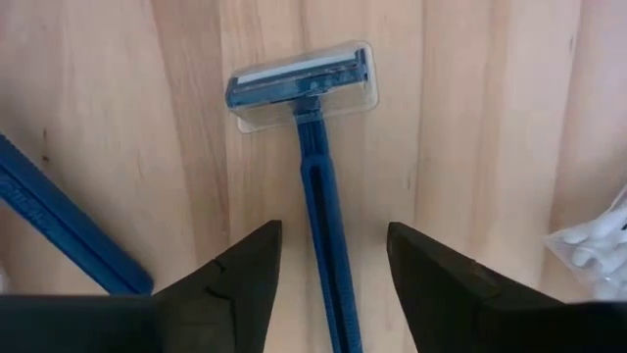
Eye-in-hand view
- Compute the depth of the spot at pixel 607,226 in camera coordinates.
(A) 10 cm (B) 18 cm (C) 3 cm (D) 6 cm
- (A)
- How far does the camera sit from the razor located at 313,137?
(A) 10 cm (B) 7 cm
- (A)
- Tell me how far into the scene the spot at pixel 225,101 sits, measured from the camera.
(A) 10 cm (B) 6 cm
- (A)
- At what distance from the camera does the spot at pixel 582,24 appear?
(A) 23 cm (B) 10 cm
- (B)
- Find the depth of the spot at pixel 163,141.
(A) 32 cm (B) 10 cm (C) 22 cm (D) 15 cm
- (B)
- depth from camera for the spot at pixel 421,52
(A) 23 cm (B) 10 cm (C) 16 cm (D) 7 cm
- (B)
